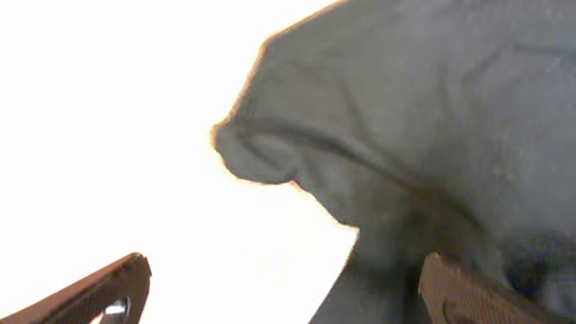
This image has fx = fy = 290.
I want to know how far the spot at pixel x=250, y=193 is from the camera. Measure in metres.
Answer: 0.200 m
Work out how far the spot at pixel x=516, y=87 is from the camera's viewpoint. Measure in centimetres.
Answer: 15.6 cm
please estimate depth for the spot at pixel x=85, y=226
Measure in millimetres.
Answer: 246 mm
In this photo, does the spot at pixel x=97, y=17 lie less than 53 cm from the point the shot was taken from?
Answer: yes
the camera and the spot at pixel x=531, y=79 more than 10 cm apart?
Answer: yes
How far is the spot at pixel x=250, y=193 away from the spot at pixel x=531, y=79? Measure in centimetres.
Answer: 17.4 cm
